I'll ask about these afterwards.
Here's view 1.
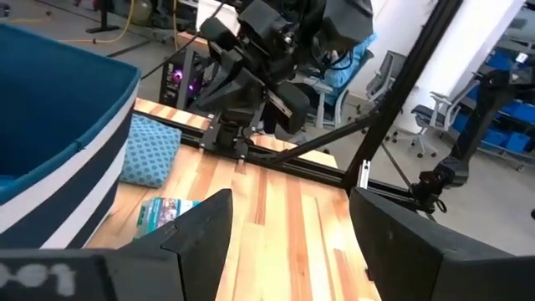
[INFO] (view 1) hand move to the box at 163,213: Left by 0.18 m; down by 0.19 m; forward by 0.28 m.
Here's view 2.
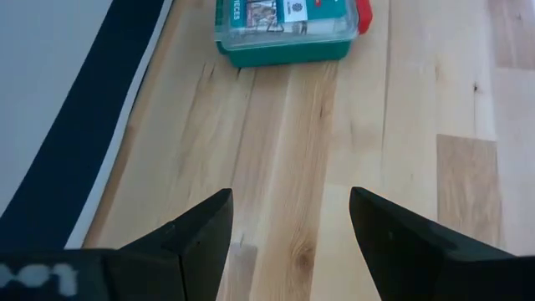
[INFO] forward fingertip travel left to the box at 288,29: 0.15 m.
